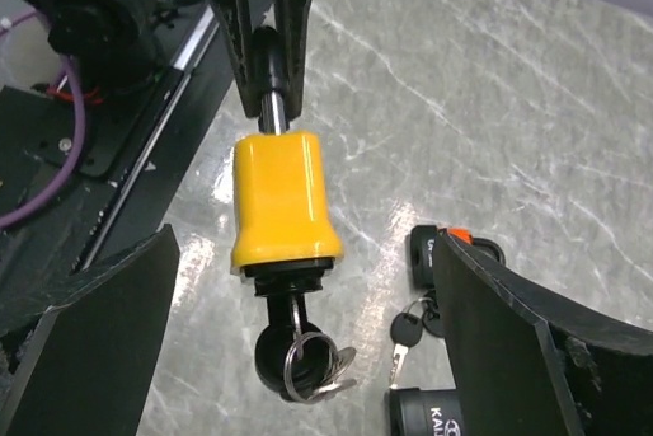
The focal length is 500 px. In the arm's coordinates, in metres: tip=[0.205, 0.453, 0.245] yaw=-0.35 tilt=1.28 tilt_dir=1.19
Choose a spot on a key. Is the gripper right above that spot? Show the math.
Key: at (405, 327)
Spot straight below the gripper: (302, 246)
Gap right in the image ~ 0.089 m
Gap up in the image ~ 0.005 m, after correcting for the viewing angle (in raw pixels, the point is below the landing spot)
Image right, in the arm's axes = (cos(yaw), sin(yaw)) = (cos(-0.35), sin(-0.35)) = (0.939, -0.343)
Image up, in the arm's axes = (-sin(yaw), cos(yaw)) = (0.343, 0.939)
Move = gap right * image right + gap up * image up = 0.089 * (0.939, -0.343) + 0.005 * (0.343, 0.939) = (0.085, -0.026) m
Target = tip + move = (0.205, 0.453) + (0.085, -0.026) = (0.290, 0.427) m
Length of the move = sqrt(0.085**2 + (-0.026)**2) = 0.089 m
Lined up (within 0.02 m)? 0.089 >= 0.02, so no
